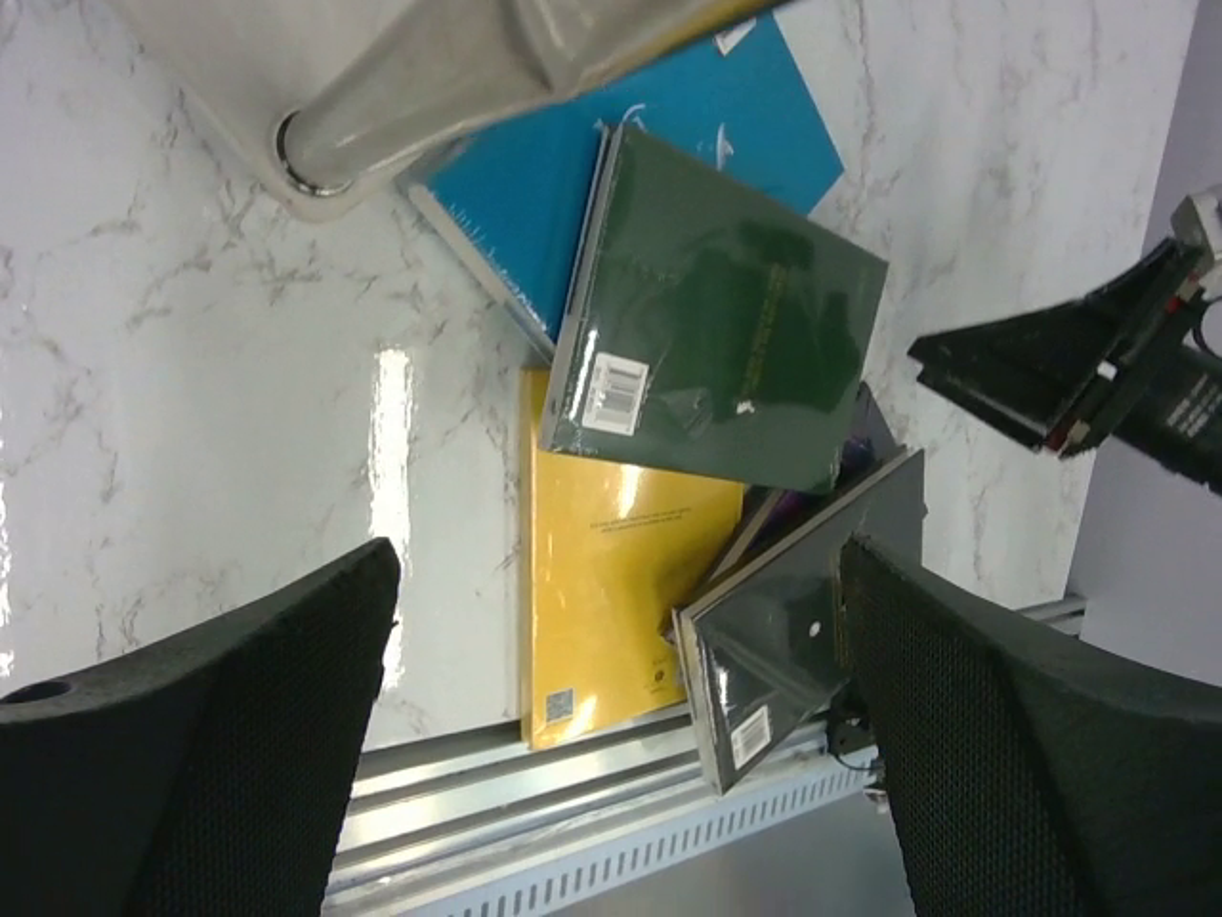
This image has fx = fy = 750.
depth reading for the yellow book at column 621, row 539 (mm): 424
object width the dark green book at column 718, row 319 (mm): 147
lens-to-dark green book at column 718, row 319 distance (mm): 384
